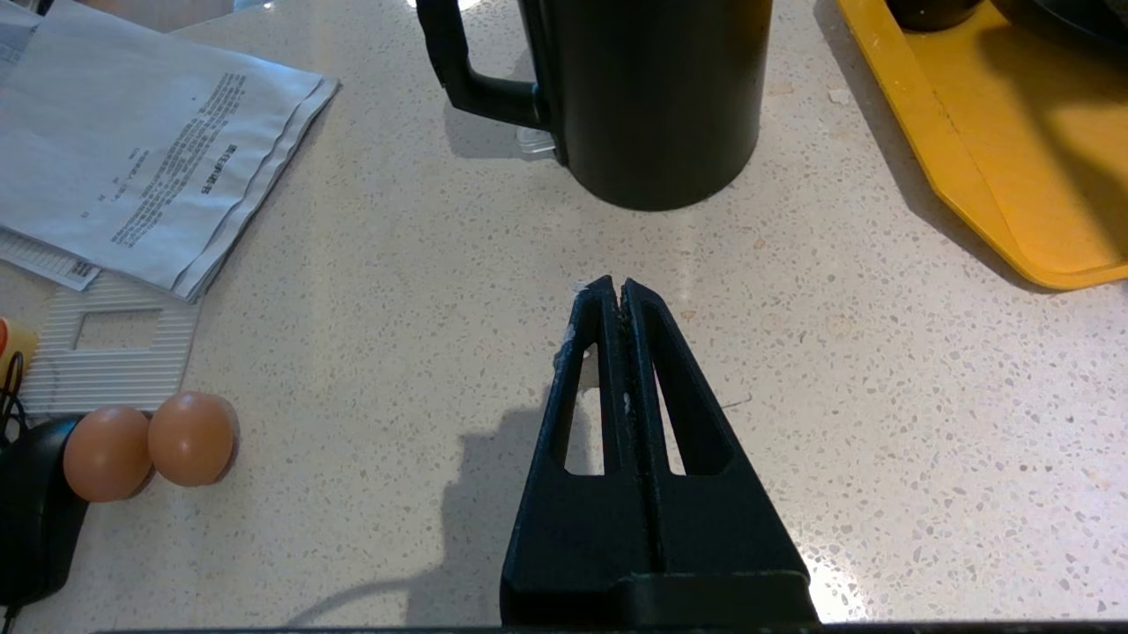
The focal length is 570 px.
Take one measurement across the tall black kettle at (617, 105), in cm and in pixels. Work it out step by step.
True size ≈ 17.9 cm
Edges: (453, 105), (760, 105)
Apparent size = 760 − 453 = 307 px
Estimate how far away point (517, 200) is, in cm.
39.1
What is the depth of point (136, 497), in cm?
36.7
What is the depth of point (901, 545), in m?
0.28
